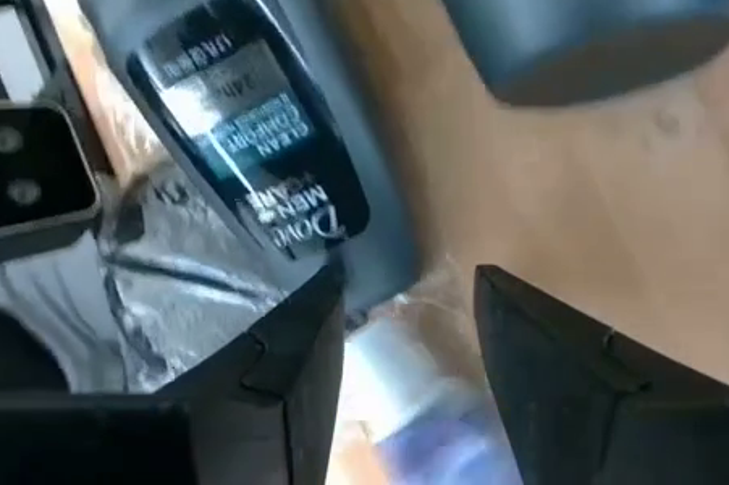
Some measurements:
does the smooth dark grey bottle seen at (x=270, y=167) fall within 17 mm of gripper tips no
